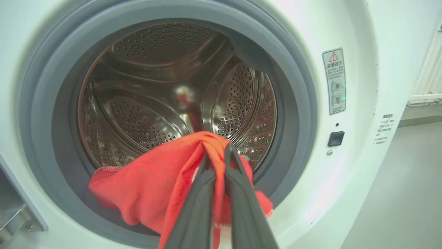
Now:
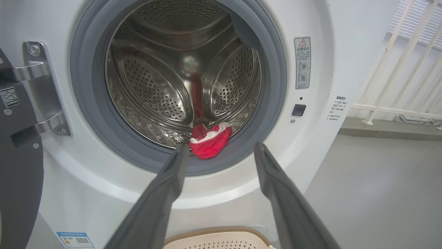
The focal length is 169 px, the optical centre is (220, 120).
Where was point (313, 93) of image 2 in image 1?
[351, 116]
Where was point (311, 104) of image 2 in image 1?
[350, 129]
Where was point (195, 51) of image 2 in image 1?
[187, 79]
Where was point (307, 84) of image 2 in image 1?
[343, 106]
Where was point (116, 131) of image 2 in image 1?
[104, 211]
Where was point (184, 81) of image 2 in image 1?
[180, 114]
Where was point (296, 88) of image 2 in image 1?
[330, 113]
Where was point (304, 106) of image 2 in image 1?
[341, 133]
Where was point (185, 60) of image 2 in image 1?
[178, 91]
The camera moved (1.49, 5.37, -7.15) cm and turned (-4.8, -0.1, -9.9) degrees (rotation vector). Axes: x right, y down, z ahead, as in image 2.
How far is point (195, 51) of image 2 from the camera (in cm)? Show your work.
Match in image 1: (187, 79)
Lens distortion: small
Corrected for the turn = (187, 79) rotated by (4.8, 0.1, 9.9) degrees = (195, 59)
Shift in y = 59 - 51 = 8 px, too small to triangulate
Estimated depth: about 55.6 cm
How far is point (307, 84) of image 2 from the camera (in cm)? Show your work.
Match in image 1: (343, 106)
Lens distortion: small
Corrected for the turn = (343, 106) rotated by (4.8, 0.1, 9.9) degrees = (346, 113)
Shift in x = 346 - 307 = 39 px
Pixels from centre = 346 - 220 = 126 px
Depth = (focal length * move right - pixels from centre * move ahead) / shift = (169 * 1.49 - 126 * (-7.15)) / 39 = (251.81 - (-900.9)) / 39 = 1152.71 / 39 = 29.6 cm
